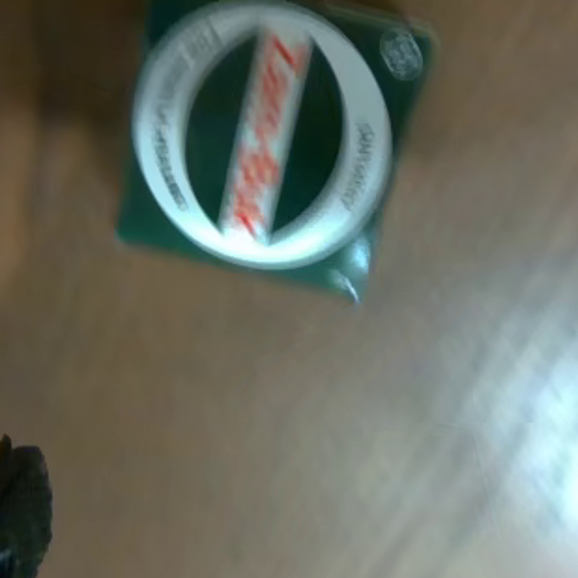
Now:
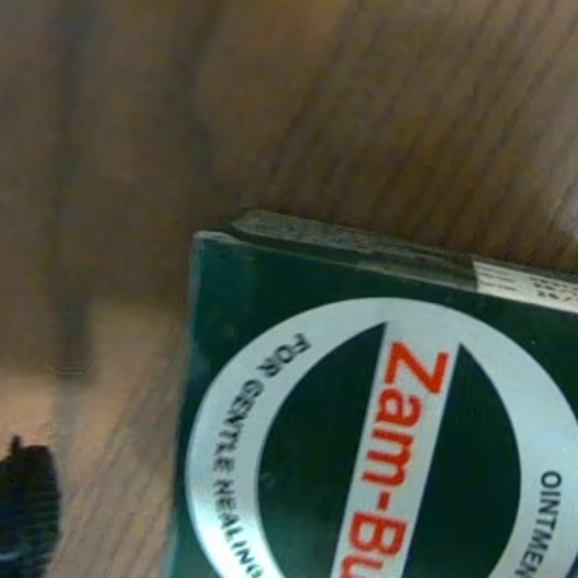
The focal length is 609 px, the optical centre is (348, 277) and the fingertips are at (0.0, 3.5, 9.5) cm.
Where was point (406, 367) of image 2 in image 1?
[278, 53]
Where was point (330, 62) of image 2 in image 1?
out of view
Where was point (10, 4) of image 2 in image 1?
out of view
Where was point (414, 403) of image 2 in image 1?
[284, 81]
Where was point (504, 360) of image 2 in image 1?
[336, 49]
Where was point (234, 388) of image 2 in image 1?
[171, 62]
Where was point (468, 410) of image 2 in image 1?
[317, 86]
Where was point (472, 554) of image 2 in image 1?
[315, 172]
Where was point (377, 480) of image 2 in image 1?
[261, 131]
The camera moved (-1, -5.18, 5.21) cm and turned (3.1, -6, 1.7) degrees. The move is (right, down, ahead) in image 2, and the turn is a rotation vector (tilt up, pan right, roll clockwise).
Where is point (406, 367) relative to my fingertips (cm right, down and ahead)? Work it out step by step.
Same point in image 1: (278, 53)
Lens distortion: small
Corrected for the turn = (278, 53) rotated by (-3.1, 6, -1.7) degrees = (337, 92)
Shift in y = 92 - 367 = -275 px
Pixels from centre = 92 - 277 = -185 px
Depth = (focal length * move down - pixels from centre * move ahead) / shift = (609 * (-5.18) - (-185) * 5.21) / (-275) = (-3154.62 - (-963.85)) / (-275) = -2190.77 / (-275) = 8.0 cm
Right of the camera = (x - centre x) * depth / focal length = (406 - 348) * 8.0 / 609 = 0.8 cm
Down from the camera = (y - centre y) * depth / focal length = (367 - 277) * 8.0 / 609 = 1.2 cm
Offset = (right, down, depth) - fingertips = (0.8, 1.2, 8.0) - (0.0, 3.5, 9.5) = (0.8, -2.3, -1.5) cm
Between the fingers? no
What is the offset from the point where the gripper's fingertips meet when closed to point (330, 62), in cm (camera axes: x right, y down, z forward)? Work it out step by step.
Same point in image 1: out of view, so can't triangulate
Depth ~ 9.5 cm
Right of the camera = (x - centre x) * depth / focal length = (330 - 348) * 9.5 / 609 = -0.3 cm
Down from the camera = (y - centre y) * depth / focal length = (62 - 277) * 9.5 / 609 = -3.4 cm
Offset = (right, down, depth) - fingertips = (-0.3, -3.4, 9.5) - (0.0, 3.5, 9.5) = (-0.3, -6.9, 0.0) cm
Between the fingers? no
